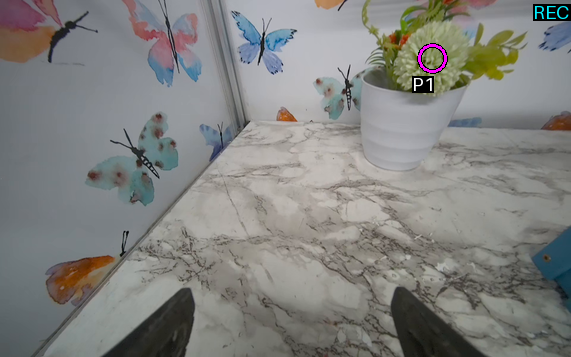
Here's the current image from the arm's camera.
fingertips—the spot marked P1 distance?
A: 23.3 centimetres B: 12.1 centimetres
A
